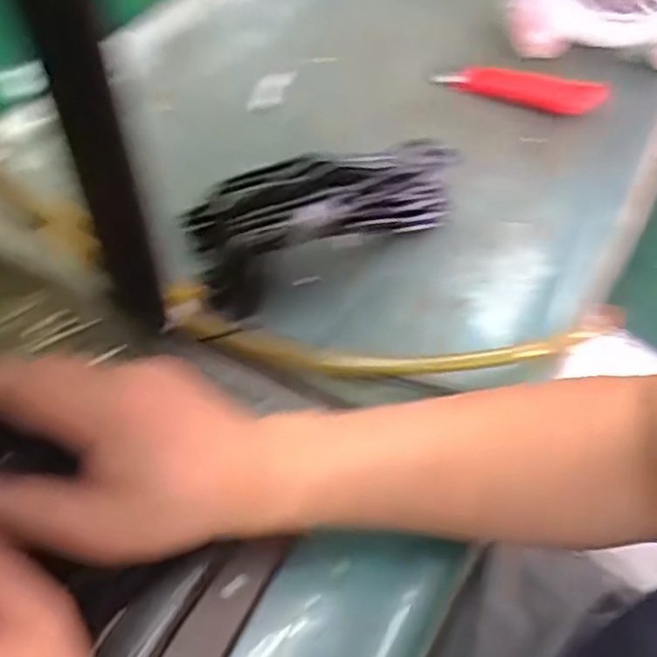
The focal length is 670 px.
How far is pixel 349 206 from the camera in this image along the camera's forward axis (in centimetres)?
48.8

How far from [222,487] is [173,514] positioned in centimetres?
2.6

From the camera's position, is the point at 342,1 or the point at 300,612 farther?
the point at 342,1

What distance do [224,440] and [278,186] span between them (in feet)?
0.805

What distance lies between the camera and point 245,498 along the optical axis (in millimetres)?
329

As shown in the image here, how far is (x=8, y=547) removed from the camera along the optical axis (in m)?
0.298

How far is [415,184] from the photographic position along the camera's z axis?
0.534 m

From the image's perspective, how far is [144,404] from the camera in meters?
0.331

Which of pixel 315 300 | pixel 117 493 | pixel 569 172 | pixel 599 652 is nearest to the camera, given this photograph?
pixel 117 493

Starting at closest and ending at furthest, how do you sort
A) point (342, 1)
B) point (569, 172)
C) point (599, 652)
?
point (599, 652) → point (569, 172) → point (342, 1)

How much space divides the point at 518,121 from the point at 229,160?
10.91 inches

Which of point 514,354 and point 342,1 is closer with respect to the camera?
point 514,354

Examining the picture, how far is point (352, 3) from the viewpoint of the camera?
0.738 m

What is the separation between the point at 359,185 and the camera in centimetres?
51.0

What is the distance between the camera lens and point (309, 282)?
20.58 inches

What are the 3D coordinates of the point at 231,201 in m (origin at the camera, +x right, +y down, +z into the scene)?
(-0.074, -0.098, 0.518)

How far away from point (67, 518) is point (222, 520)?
0.229 ft

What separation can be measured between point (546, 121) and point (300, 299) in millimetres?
312

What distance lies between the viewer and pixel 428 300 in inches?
20.33

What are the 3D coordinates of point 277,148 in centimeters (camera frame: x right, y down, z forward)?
(-4.8, -16.9, 62.9)

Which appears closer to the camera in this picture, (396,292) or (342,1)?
(396,292)

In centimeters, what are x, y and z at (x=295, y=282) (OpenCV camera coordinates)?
(-2.5, -3.6, 52.4)

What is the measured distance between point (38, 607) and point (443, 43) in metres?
0.623
